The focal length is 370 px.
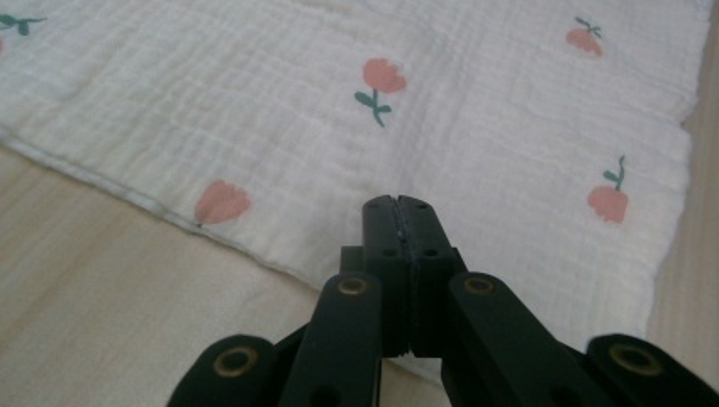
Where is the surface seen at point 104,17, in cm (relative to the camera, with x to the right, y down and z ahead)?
(-9.6, -7.0, 13.8)

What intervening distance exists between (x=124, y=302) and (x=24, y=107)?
7.5 centimetres

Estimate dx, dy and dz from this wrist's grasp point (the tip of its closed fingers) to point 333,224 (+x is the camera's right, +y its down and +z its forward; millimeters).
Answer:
(-18, -1, 5)

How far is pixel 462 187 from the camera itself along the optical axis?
0.132m

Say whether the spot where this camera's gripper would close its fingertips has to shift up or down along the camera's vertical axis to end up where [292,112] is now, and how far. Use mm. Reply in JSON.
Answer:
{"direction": "up", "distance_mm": 40}

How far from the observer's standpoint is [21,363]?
0.091 m

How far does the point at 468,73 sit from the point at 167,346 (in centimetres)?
14.6

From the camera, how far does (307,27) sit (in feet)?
0.493

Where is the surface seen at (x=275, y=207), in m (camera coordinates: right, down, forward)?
(-0.027, 0.001, 0.118)

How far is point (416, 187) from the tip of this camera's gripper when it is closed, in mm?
23

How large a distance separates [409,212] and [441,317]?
27 millimetres

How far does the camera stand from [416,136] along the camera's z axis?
5.40 inches

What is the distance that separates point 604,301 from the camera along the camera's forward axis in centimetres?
12.4

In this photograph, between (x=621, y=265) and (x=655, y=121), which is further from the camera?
(x=655, y=121)

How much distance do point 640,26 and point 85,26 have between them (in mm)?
252

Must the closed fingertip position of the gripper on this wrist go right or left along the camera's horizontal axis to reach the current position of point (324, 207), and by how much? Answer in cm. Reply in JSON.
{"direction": "left", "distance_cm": 2.1}

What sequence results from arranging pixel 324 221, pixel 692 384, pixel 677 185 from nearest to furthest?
pixel 692 384, pixel 324 221, pixel 677 185

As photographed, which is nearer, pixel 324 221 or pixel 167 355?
pixel 167 355

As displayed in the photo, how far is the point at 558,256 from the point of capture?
0.417ft

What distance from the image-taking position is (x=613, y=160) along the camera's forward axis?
14.8cm

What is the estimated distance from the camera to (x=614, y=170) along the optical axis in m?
0.146

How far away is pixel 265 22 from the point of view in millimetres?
149

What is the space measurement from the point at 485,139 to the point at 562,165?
0.032 meters

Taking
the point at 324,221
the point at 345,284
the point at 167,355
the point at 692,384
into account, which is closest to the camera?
the point at 692,384

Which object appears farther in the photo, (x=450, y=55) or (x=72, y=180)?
(x=450, y=55)

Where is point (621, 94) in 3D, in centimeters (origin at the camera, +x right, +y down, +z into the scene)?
(11.8, -4.9, 16.4)

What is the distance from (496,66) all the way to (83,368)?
0.177 meters
